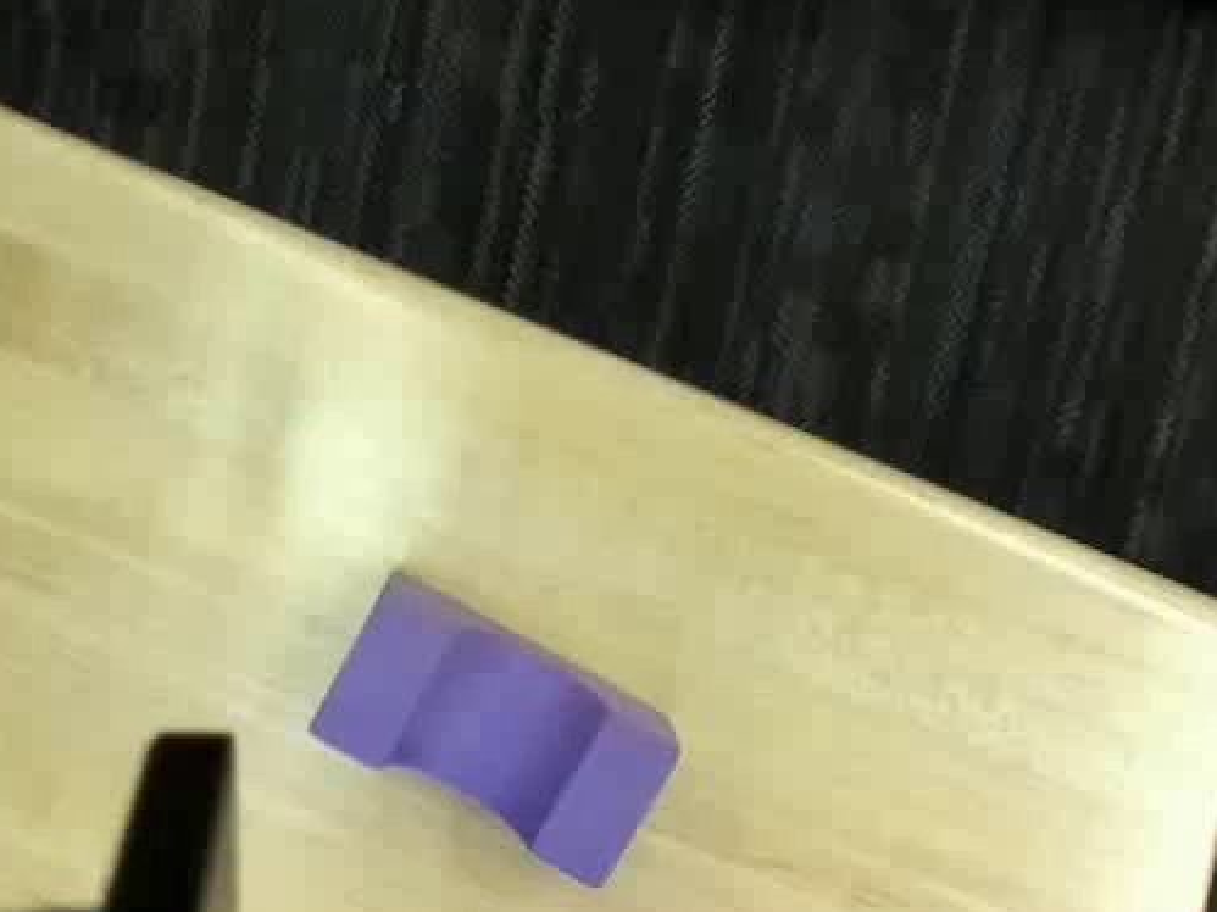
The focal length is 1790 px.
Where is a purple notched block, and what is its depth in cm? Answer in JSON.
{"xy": [462, 703], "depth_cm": 41.0}
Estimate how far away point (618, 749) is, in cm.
39.8
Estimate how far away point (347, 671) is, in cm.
41.0
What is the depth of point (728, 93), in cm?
131.6
